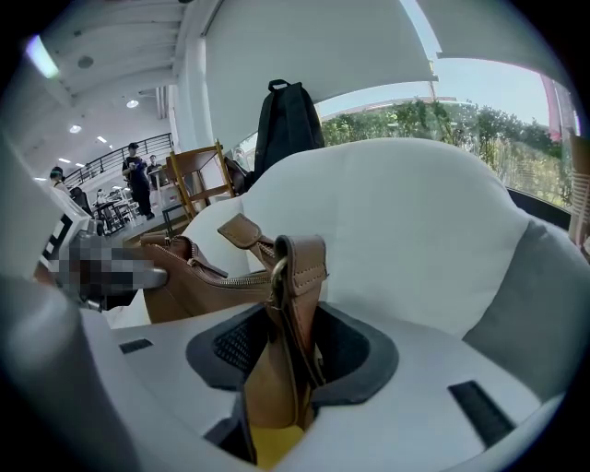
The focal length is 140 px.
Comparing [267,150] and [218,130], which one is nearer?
[267,150]

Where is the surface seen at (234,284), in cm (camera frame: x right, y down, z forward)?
(-5.8, 4.8, 12.1)

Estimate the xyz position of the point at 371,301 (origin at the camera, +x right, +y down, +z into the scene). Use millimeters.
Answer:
(88, 81, 143)

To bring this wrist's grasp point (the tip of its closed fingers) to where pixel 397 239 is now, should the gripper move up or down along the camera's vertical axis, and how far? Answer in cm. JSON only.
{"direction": "up", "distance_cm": 4.7}

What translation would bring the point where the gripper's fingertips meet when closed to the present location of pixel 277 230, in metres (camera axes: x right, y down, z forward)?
(-0.023, -0.059, 0.120)

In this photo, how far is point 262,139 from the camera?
1.705 ft

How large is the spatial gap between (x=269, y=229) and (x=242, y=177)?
54.5cm

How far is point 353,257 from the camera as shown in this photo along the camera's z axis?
15.4 centimetres

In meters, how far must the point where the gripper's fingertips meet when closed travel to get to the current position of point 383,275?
0.106

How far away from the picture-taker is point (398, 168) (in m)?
0.128

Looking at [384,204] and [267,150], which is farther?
[267,150]

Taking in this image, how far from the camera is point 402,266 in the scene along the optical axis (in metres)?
0.120

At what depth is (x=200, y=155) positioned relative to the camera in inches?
22.92

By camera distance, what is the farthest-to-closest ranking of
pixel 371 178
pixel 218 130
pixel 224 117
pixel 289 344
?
pixel 218 130, pixel 224 117, pixel 371 178, pixel 289 344

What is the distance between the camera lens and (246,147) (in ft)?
2.821

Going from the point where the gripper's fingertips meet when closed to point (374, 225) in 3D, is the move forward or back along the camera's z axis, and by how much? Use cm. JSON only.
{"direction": "forward", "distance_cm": 3.4}

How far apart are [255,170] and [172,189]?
246.1 cm

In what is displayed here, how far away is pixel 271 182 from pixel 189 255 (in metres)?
0.191

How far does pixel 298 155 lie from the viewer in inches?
9.64

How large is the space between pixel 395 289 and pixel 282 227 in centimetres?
17.6

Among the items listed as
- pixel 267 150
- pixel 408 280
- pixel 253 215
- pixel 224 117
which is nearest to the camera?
pixel 408 280

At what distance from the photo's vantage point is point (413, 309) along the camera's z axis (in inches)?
4.47

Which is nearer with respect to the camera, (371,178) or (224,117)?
(371,178)

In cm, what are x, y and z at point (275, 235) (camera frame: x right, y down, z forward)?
(-3.5, 0.3, 22.8)

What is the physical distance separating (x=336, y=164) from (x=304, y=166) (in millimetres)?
59

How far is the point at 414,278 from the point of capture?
0.371ft

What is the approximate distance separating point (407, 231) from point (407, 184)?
5.1 cm
